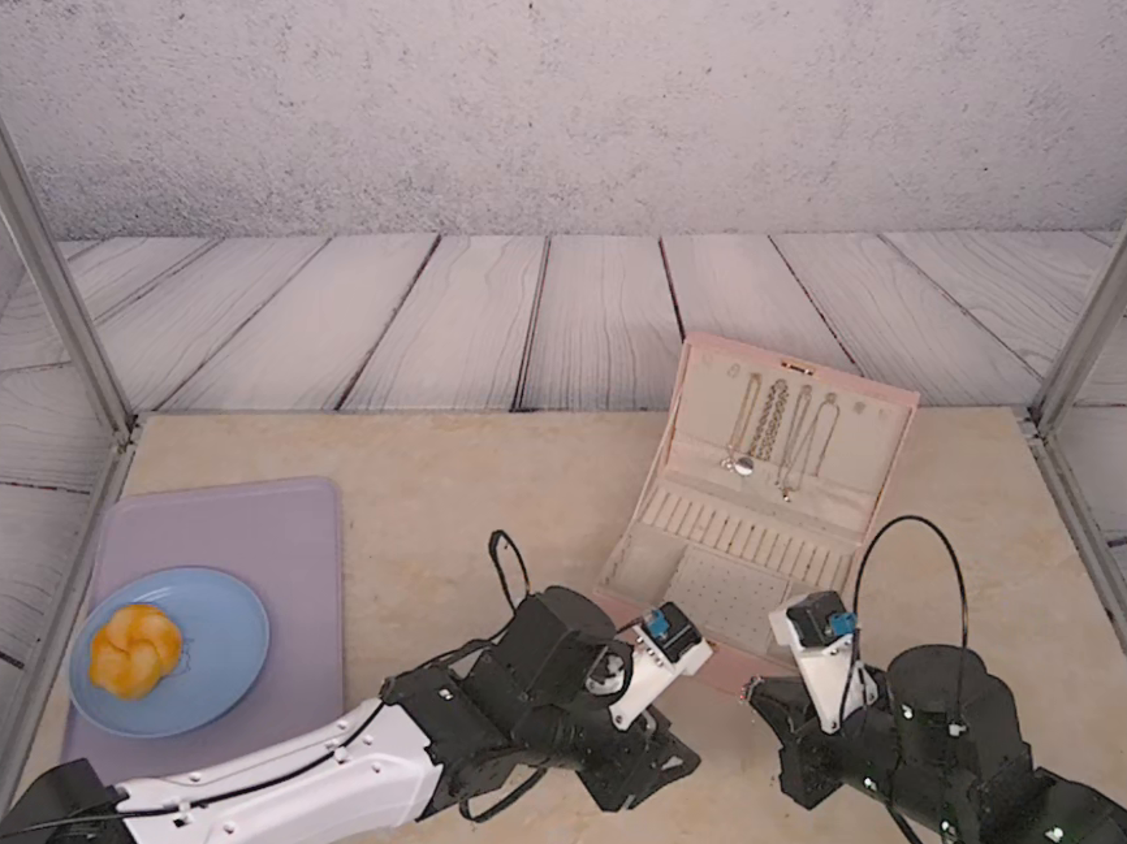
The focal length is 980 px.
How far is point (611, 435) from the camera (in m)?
1.216
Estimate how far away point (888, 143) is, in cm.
99.5
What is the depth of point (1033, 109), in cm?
96.9
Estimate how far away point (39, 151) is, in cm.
99.7
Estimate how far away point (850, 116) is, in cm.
97.7
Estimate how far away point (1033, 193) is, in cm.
104.1
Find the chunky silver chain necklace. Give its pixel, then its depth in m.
(765, 436), 1.009 m
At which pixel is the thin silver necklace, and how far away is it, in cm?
(832, 411), 96.1 cm
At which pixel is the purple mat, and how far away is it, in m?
(296, 565), 1.077 m
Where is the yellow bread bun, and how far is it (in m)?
(133, 653), 0.977 m
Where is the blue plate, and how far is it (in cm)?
(224, 622), 102.6 cm
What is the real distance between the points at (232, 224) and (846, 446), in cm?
68.6
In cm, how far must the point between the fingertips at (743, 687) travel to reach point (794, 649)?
10.7
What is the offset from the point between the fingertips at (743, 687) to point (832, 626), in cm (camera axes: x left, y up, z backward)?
-3.4, 6.5, 11.8
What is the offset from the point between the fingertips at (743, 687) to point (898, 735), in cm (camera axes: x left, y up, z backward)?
-6.1, 0.4, 16.5
